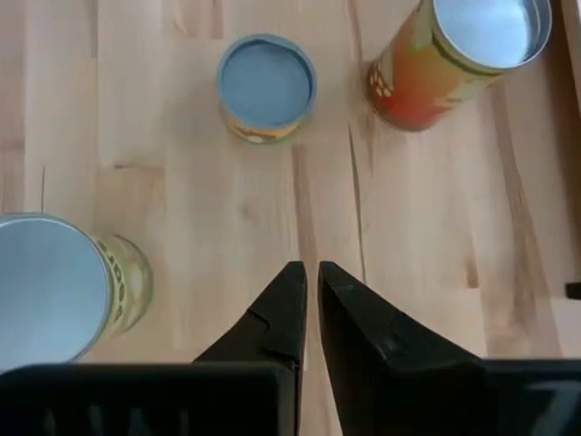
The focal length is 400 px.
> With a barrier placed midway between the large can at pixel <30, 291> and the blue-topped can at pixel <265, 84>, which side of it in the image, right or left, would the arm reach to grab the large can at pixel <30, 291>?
left
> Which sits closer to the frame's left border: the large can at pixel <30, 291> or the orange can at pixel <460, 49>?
the large can
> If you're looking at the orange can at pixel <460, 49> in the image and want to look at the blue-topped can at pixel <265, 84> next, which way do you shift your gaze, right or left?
left
